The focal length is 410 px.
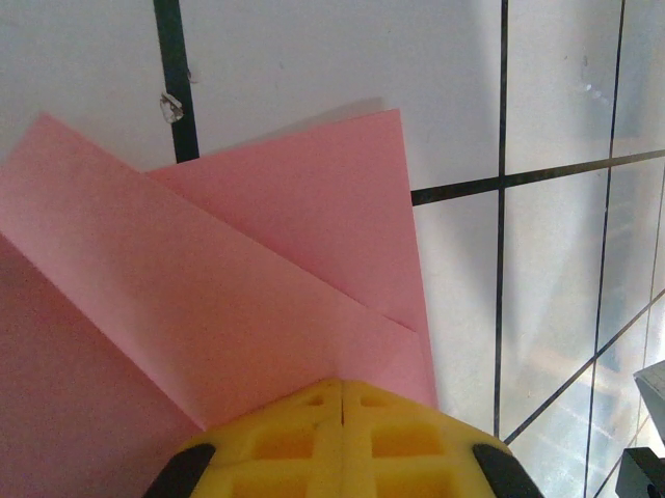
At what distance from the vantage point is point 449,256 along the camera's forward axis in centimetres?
11.7

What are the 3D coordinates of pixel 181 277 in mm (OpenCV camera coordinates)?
(-25, 4, 68)

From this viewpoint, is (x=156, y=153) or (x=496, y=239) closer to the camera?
(x=156, y=153)

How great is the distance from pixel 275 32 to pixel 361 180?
0.111ft

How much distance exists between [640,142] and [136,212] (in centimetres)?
25.2

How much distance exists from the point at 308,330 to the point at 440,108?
2.61 inches

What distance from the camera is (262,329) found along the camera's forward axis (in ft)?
0.259

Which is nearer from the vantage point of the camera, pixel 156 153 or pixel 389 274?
pixel 156 153

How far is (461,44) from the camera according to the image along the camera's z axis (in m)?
0.108

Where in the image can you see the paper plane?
(239, 301)

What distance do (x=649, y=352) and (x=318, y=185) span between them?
321mm

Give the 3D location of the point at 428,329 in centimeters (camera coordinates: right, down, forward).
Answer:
(2.8, 2.2, 11.6)

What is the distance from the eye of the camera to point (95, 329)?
0.061 metres

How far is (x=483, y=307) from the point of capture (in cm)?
13.3

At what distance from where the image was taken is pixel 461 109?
11.2 centimetres

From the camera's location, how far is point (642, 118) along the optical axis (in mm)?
213

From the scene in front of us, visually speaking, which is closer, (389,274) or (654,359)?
(389,274)

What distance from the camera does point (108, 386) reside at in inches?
2.50
